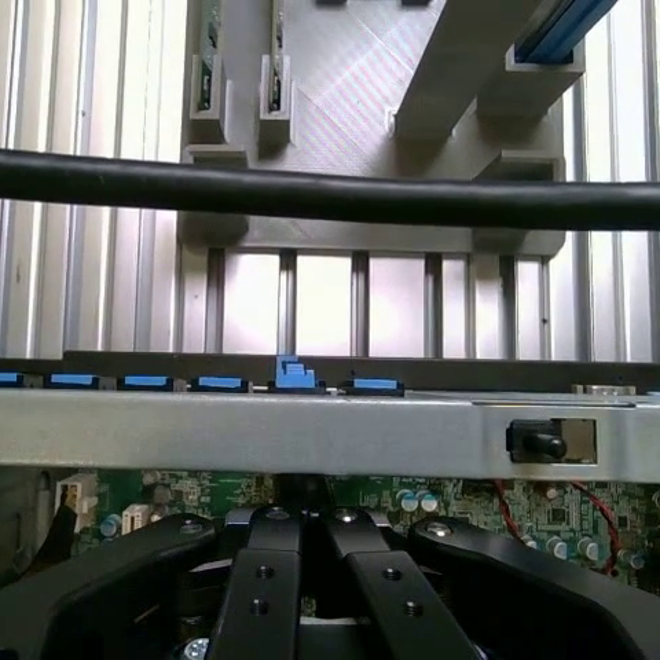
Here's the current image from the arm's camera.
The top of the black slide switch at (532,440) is 7.0 inches above the work surface.
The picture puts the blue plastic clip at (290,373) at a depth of 6.0 inches.
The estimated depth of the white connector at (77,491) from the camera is 9.8 inches.
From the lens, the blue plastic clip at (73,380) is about 5.5 inches away.
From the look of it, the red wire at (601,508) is 10.1 inches from the camera.
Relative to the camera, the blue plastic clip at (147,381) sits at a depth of 5.5 inches.
